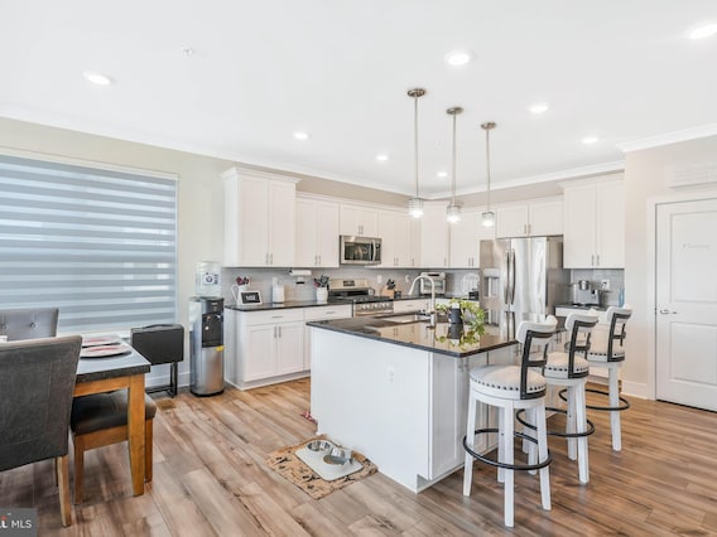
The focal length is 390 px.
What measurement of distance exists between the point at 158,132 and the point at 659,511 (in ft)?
16.3

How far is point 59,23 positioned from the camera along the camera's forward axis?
2.21 meters

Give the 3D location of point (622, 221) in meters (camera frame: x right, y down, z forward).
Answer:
(3.09, -0.55, 4.63)

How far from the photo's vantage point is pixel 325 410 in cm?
313

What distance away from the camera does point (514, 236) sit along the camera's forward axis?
576 cm

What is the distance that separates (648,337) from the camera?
164 inches

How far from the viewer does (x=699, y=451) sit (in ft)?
9.72

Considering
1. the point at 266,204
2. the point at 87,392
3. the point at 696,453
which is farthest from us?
the point at 266,204

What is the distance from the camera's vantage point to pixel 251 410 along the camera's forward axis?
3.76 m

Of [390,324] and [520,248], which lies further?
[520,248]

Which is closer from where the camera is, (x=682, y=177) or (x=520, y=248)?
(x=682, y=177)

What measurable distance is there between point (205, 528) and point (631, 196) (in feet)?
15.9

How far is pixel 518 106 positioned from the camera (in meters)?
3.29

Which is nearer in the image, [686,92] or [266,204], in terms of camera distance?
[686,92]

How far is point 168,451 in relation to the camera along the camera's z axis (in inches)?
114

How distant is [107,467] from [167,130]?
3.04 meters

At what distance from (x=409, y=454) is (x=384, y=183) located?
458 centimetres

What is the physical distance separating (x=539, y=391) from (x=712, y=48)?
2363 mm

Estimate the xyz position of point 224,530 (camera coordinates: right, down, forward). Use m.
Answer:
(-0.70, 1.36, 2.03)

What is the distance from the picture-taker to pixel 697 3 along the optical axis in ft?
6.65

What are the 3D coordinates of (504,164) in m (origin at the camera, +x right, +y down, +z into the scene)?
(1.88, -1.34, 5.08)

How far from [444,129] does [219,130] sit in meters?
2.25

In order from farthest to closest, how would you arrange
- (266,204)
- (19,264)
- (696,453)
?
(266,204) > (19,264) > (696,453)
